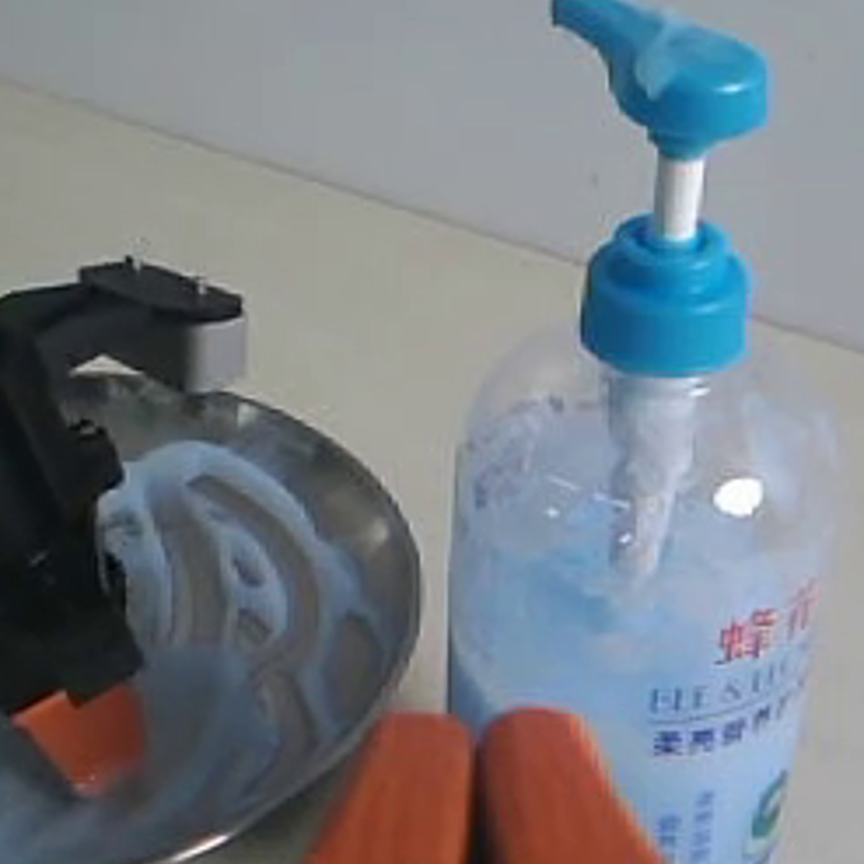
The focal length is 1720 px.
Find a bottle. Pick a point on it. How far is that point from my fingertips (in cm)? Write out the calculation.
Where the fingertips would meet: at (475, 851), depth ~ 12.0 cm
Bottle: at (641, 512), depth ~ 37.1 cm
Ahead = object depth - fingertip depth = 37.1 - 12.0 = 25.1 cm
Right of the fingertips ~ 3.9 cm
Down from the fingertips ~ -0.2 cm
Distance = sqrt(ahead**2 + right**2 + down**2) = sqrt(25.1**2 + 3.9**2 + (-0.2)**2) = 25.4 cm
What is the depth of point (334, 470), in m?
0.647
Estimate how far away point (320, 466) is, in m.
0.650
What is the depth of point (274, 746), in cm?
53.9
